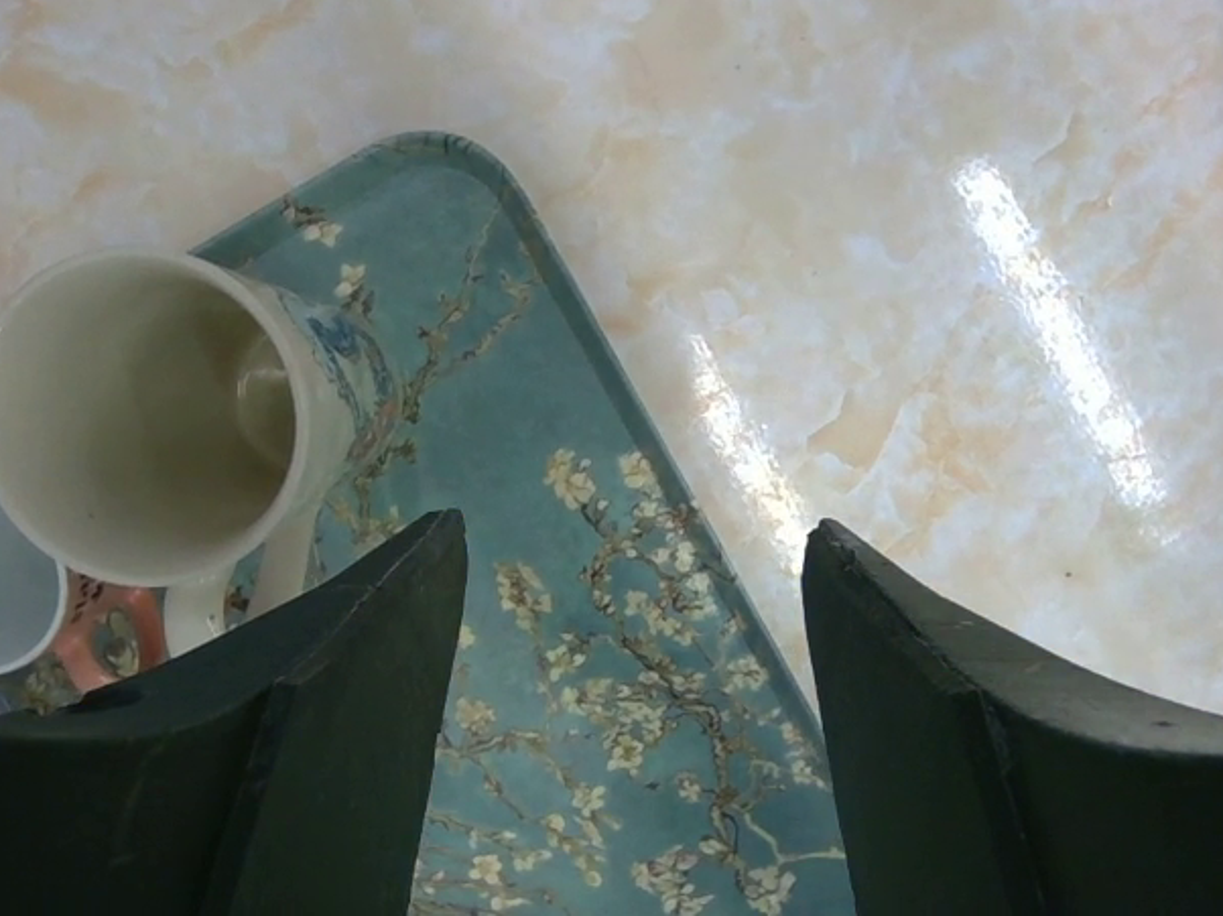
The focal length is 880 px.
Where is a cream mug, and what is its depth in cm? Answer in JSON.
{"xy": [183, 397], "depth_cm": 32.7}
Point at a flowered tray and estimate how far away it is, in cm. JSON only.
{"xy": [632, 799], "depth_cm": 39.2}
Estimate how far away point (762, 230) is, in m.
0.370
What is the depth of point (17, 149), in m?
0.368
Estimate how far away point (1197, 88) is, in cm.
36.2
